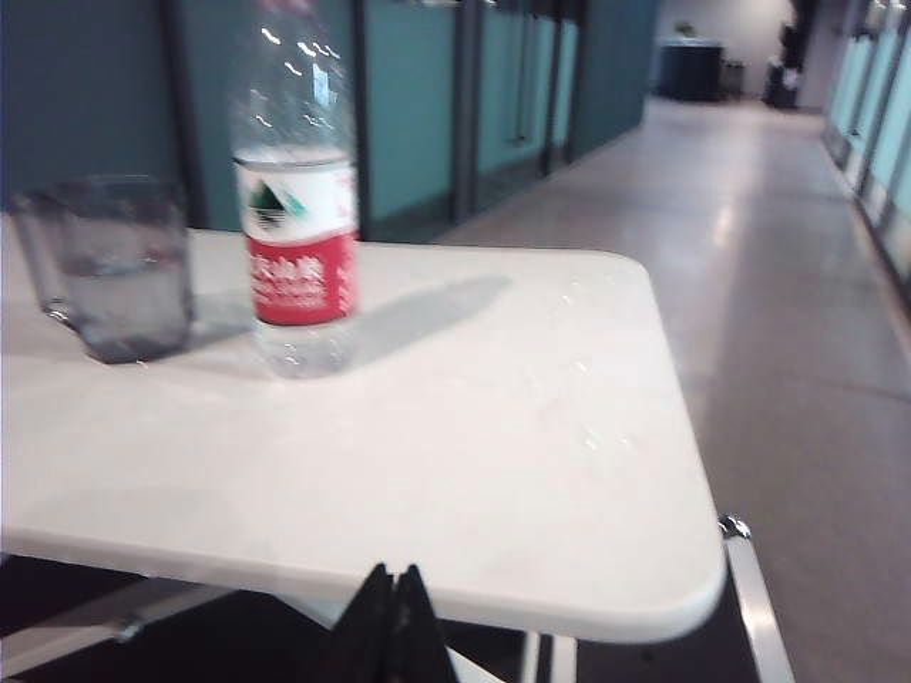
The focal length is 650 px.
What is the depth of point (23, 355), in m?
0.414
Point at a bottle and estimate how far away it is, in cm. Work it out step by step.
Position in the image: (292, 135)
Edge pixels: (239, 190), (354, 184)
Size in pixels = √((354 - 239)² + (190 - 184)²) = 115 px
Physical size ≈ 6.1 cm
Distance from the camera = focal length · physical size / size in pixels = 650 · 6.1 / 115 = 34.5 cm
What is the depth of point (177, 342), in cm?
42.0
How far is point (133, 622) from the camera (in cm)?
40.2
